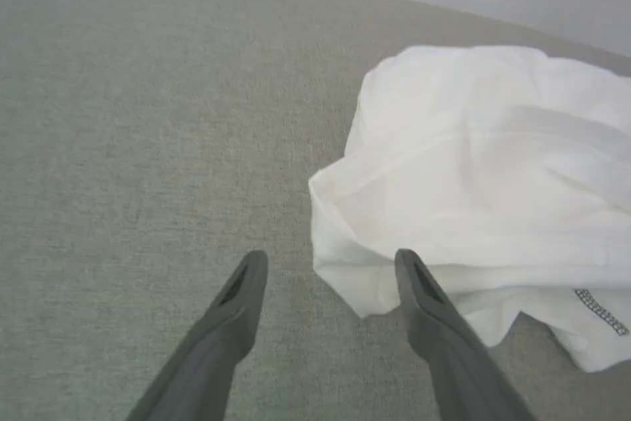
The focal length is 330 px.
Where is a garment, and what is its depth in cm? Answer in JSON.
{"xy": [557, 174], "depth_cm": 16.6}
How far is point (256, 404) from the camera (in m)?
0.146
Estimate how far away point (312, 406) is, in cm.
15.0
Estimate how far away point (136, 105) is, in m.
0.196
